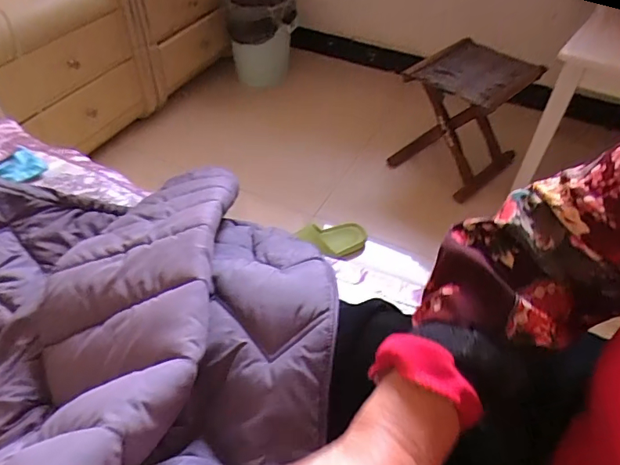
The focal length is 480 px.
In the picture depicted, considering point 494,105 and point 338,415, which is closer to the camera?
point 338,415

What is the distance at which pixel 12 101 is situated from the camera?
120.0 cm

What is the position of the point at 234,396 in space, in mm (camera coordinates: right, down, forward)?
(-58, 127, 371)

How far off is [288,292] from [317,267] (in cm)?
6.5

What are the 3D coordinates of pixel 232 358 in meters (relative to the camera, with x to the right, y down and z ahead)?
(-0.062, 0.100, 0.382)

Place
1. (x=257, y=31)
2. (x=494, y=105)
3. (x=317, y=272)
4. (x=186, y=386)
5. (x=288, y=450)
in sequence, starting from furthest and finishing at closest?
(x=257, y=31), (x=494, y=105), (x=317, y=272), (x=288, y=450), (x=186, y=386)

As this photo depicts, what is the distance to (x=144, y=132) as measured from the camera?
5.106ft

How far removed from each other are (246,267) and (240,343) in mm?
85

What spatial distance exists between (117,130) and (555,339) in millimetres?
1444

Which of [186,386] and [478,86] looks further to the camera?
[478,86]

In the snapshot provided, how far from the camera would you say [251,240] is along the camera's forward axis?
0.558m

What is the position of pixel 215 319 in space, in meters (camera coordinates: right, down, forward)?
(-0.079, 0.073, 0.404)

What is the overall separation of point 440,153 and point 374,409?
3.662ft

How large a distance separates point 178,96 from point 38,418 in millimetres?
1270

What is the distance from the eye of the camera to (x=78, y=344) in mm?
388

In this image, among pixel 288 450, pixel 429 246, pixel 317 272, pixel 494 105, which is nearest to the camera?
pixel 288 450

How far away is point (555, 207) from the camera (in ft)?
1.067

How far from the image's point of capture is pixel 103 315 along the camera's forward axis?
1.304 ft

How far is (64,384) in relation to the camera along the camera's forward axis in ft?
1.279

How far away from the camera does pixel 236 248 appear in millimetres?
535

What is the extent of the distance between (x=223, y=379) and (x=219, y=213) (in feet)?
0.558

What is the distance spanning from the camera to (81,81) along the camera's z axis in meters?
1.207

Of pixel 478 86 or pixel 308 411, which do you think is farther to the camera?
pixel 478 86
